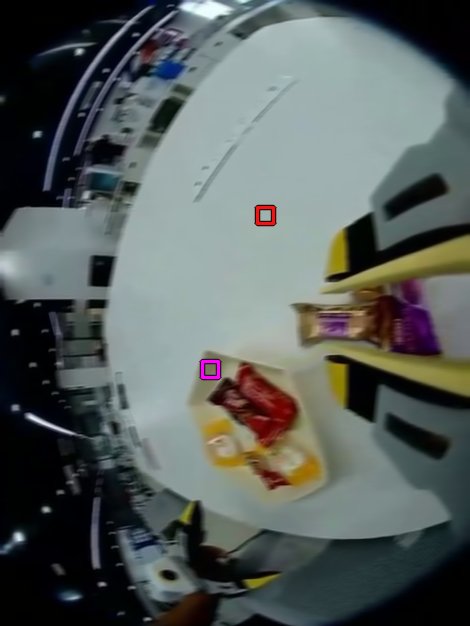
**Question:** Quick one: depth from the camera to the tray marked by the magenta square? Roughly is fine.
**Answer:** 26 cm.

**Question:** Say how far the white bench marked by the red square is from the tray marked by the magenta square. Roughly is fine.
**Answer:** 20 cm.

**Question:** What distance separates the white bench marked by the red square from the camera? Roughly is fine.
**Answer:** 21 cm.

